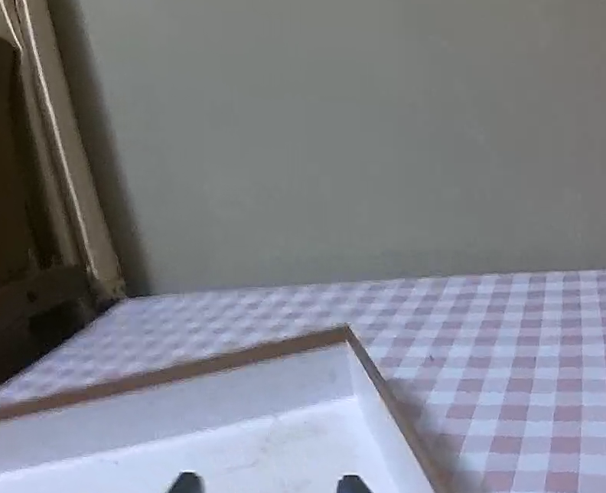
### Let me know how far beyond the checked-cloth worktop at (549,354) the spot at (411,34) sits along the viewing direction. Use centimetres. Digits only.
17.8

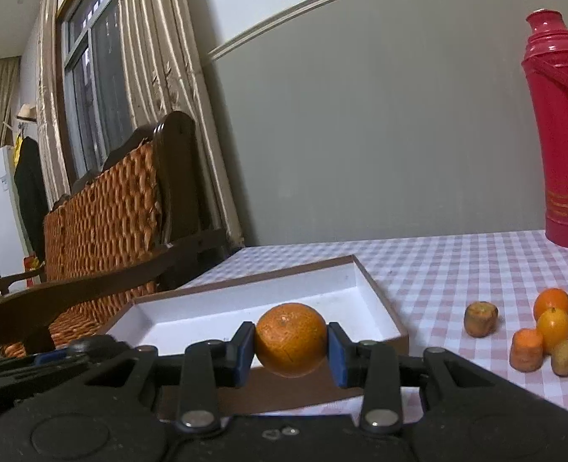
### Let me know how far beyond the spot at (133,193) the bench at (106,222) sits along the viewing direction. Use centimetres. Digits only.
11.8

